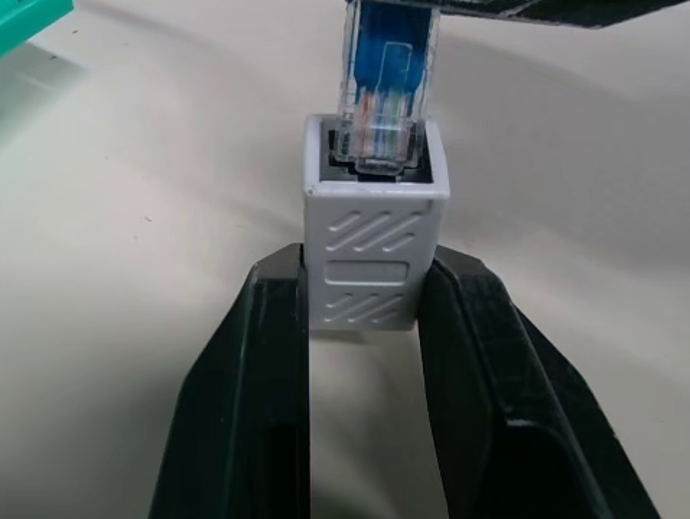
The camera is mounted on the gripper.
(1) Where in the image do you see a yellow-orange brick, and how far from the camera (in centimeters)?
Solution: I don't see any yellow-orange brick in this image.
(2) Point to the white coupler.
Solution: <371, 242>
